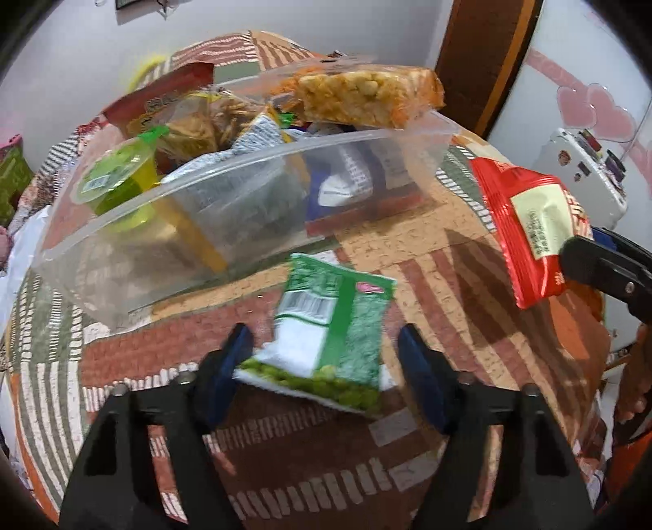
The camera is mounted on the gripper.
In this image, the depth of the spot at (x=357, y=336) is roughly 11 centimeters.
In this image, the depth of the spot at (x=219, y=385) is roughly 7 centimeters.
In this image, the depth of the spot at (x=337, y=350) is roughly 10 centimeters.
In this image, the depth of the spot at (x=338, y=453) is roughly 8 centimeters.
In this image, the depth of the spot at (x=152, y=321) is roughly 12 centimeters.
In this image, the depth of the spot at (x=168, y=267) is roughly 11 centimeters.
